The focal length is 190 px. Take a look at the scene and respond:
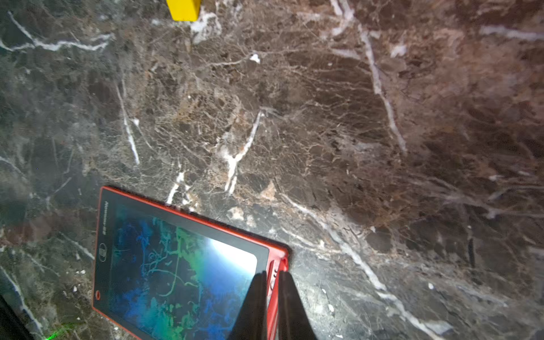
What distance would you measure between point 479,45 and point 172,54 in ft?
0.78

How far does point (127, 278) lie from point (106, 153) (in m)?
0.14

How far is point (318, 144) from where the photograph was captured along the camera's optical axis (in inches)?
5.69

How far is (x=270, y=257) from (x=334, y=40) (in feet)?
0.53

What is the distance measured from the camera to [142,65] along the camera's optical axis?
20.5 cm

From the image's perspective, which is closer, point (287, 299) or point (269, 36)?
point (287, 299)

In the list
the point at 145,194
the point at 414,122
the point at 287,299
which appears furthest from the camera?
the point at 145,194

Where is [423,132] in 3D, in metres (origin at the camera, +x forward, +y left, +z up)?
(0.123, -0.099, 0.025)

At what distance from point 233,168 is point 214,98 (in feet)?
0.20

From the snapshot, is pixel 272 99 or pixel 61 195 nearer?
pixel 272 99

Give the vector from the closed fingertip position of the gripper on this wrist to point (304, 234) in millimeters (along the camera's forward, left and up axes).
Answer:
(54, -27, 6)

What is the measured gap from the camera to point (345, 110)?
13.8cm

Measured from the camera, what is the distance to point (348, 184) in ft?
0.45

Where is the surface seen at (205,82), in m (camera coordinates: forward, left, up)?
(0.178, 0.059, 0.080)

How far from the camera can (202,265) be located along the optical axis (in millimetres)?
177

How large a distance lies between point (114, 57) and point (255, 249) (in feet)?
0.84

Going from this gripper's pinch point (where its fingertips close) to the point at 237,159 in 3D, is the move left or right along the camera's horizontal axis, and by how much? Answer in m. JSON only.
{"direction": "left", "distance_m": 0.028}

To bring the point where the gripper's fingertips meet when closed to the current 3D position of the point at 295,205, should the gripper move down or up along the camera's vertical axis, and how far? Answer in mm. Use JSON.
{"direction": "up", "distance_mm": 27}

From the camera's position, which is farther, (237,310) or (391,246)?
(237,310)

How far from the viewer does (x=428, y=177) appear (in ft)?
0.40

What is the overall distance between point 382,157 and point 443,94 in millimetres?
49

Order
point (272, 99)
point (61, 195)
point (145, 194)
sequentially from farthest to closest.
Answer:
1. point (61, 195)
2. point (145, 194)
3. point (272, 99)

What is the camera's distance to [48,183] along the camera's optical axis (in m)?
0.27

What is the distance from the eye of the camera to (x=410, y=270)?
0.13 meters

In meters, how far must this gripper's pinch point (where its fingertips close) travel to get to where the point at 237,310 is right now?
0.10

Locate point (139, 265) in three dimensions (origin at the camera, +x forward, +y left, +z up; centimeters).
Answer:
(20.4, 14.0, -9.2)

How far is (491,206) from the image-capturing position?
4.40 inches
